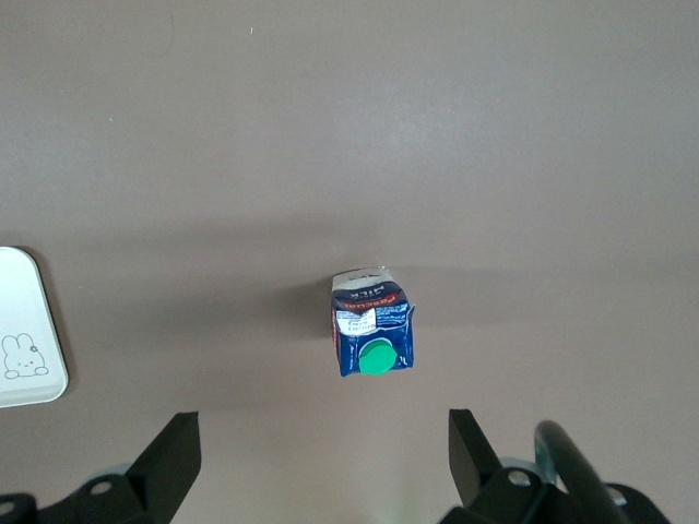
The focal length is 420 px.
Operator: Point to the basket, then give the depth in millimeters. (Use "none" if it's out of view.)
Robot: none
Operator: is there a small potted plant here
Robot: No
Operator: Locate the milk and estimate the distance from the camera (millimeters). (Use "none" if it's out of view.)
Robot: x=370, y=334, 366 mm
